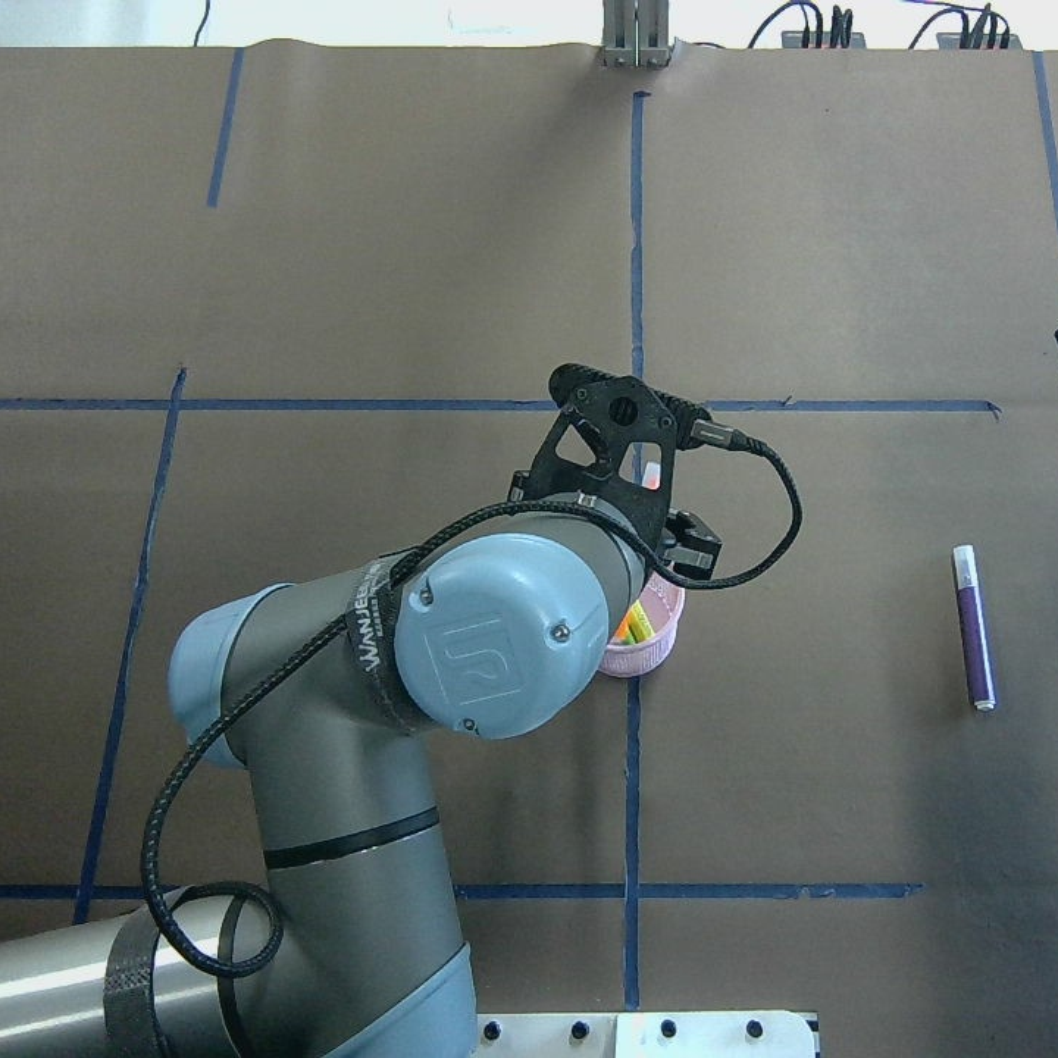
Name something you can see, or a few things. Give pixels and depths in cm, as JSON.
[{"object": "purple highlighter pen", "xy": [967, 572], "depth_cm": 83.7}, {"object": "aluminium frame post", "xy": [635, 33], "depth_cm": 99.2}]
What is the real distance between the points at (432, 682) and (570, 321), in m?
0.586
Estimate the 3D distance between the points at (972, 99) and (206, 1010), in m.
1.000
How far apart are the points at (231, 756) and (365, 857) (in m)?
0.080
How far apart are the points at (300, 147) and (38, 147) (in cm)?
25.0
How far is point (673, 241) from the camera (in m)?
0.957
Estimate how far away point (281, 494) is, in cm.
86.4
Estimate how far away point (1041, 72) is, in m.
1.031
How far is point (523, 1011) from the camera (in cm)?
71.7
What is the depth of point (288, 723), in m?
0.427
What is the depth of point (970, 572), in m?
0.837
